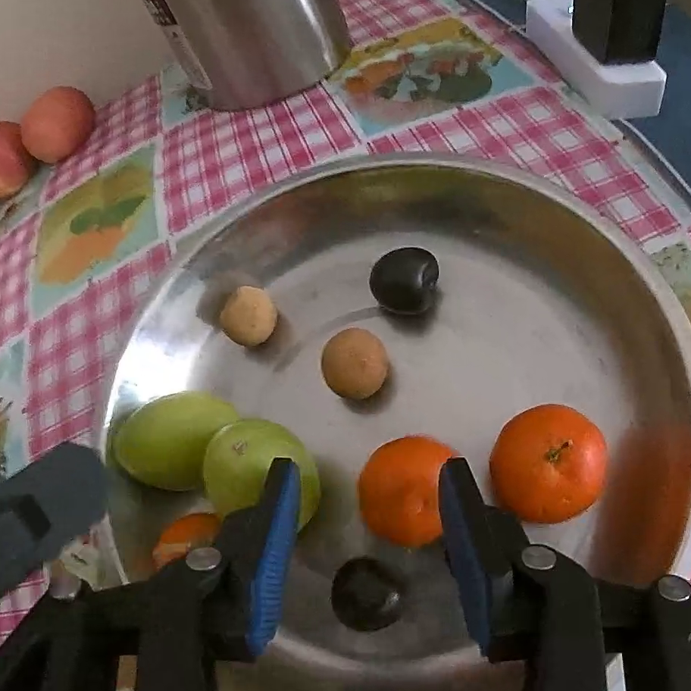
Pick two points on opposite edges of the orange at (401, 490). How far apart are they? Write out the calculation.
Physical size ≈ 3.6 cm
Edge pixels: (392, 544), (412, 435)
Size in pixels = √((412 − 392)² + (544 − 435)²) = 111 px
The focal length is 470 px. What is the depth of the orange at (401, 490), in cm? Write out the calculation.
Depth = focal length × physical size / size in pixels = 470 × 3.6 / 111 = 15.2 cm
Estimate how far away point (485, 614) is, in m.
0.07
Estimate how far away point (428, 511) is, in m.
0.14
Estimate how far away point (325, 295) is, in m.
0.21
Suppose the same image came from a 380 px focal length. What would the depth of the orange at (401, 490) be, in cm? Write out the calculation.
Depth = focal length × physical size / size in pixels = 380 × 3.6 / 111 = 12.3 cm
